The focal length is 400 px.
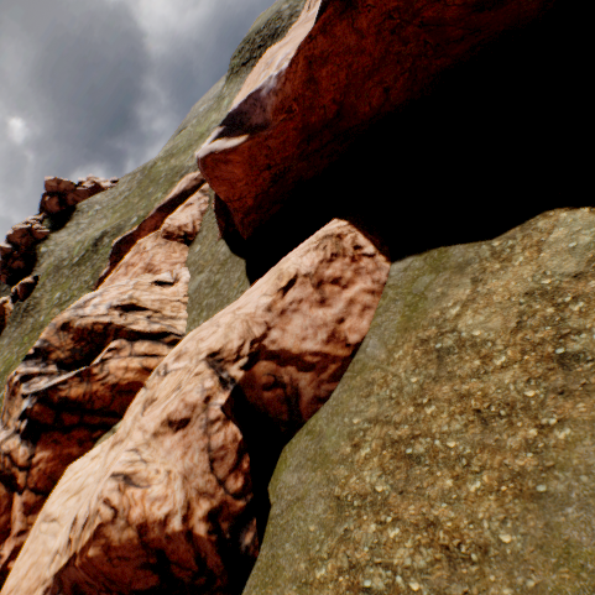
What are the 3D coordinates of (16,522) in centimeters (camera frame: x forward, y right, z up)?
(1887, -1281, -1030)

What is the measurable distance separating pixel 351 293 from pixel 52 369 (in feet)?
59.4

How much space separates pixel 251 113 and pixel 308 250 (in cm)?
906

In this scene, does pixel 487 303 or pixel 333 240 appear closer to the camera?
pixel 487 303

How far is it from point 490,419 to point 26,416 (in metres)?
21.6

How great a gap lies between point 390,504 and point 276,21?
60.1m

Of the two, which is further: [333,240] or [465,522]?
[333,240]

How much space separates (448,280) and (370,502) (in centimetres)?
674

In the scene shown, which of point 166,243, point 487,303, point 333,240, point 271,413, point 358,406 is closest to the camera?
point 487,303

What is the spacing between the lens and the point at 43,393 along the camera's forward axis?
2046 cm

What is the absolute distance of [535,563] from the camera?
701 cm

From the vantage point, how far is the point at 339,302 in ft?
46.2

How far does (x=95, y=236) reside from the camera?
55.2 metres

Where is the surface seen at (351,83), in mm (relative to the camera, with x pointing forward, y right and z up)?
(17836, 2505, 9740)

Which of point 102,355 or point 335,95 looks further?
point 102,355

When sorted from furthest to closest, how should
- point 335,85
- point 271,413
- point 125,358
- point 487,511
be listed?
point 125,358 > point 335,85 > point 271,413 > point 487,511

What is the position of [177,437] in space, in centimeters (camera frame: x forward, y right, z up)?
(1225, -362, -424)

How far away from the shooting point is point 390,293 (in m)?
13.6

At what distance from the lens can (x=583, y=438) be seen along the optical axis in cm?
752

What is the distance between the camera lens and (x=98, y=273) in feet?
157

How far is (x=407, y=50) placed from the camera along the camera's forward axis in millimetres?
16807

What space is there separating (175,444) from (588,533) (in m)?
10.3

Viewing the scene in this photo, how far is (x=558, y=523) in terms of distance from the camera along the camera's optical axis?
7.08 m
